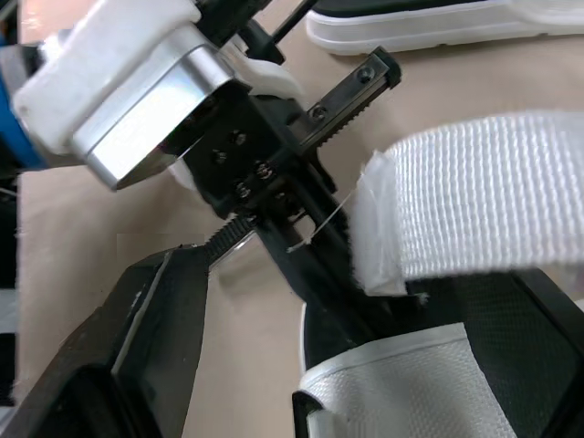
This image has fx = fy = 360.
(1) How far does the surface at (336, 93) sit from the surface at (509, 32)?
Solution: 15.3 centimeters
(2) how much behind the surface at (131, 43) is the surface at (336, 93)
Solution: 4.9 centimeters
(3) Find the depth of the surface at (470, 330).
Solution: 8.7 centimeters
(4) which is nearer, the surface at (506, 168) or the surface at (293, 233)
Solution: the surface at (506, 168)
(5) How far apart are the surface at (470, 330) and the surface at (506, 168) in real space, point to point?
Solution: 4.3 centimeters
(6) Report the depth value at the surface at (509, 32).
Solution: 20.2 centimeters
